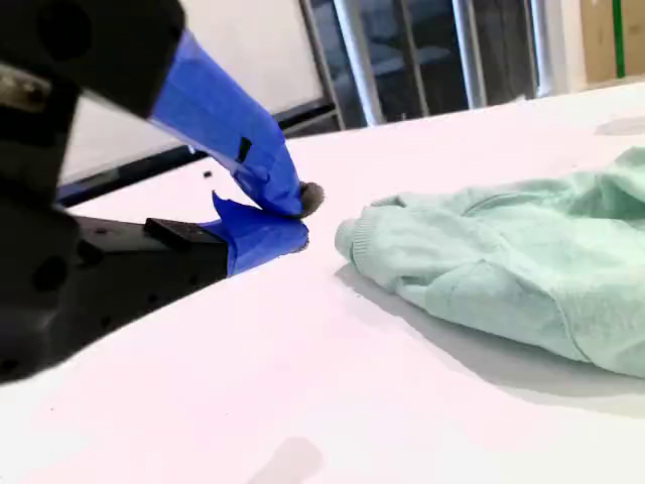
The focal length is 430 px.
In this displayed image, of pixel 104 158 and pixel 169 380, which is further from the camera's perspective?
pixel 104 158

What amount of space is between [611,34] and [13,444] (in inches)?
96.11

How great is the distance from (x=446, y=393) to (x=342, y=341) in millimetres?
51

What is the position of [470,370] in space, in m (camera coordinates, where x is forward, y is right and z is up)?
(0.136, 0.039, -0.047)

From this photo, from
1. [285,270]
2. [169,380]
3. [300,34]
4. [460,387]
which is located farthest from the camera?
[300,34]

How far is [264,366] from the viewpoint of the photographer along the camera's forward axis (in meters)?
0.170

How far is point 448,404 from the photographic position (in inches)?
4.98

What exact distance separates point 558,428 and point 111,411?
0.159m

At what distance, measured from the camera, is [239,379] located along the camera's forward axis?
0.167 m

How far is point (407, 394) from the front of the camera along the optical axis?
0.441 feet

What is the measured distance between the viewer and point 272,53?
3.119 feet

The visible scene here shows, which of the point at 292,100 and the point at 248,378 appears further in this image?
the point at 292,100

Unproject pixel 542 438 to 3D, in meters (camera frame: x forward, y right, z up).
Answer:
(0.109, 0.048, -0.055)

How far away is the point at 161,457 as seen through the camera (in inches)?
5.58

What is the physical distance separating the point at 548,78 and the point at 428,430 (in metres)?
2.387

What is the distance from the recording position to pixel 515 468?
0.341 feet

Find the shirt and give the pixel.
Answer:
(504, 273)

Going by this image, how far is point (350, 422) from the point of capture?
13.1cm
